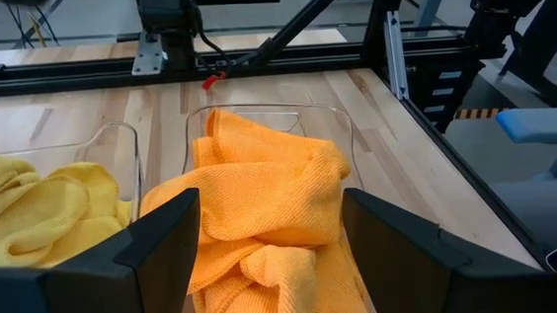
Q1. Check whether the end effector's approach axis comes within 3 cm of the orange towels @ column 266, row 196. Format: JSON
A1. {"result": false}

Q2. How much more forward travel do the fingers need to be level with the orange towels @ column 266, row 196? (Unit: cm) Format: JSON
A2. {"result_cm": 12.0}

